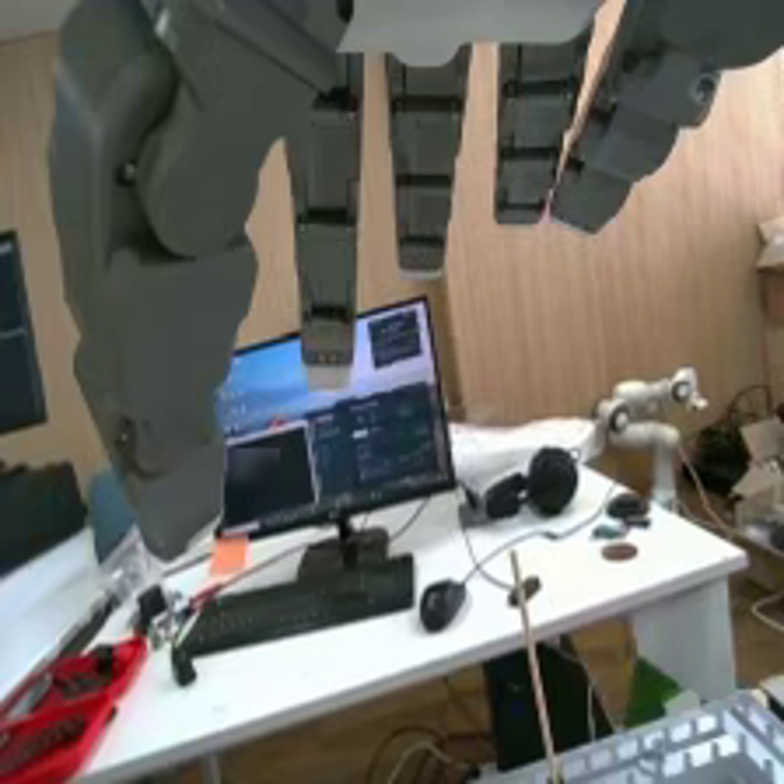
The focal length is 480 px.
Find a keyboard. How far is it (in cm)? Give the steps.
Position in the image: (386, 586)
Endpoints: (190, 630), (412, 582)
Size in the image = sqrt((412 - 190)^2 + (630 - 582)^2) = 227 px
Physical size: about 43.1 cm
Depth = focal length * physical size / size in the image = 480 * 43.1 / 227 = 91.1 cm
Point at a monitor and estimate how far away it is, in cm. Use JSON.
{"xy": [299, 456], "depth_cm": 104.8}
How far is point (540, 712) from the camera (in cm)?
33.9
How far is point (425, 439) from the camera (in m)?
1.03
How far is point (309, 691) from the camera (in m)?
0.69
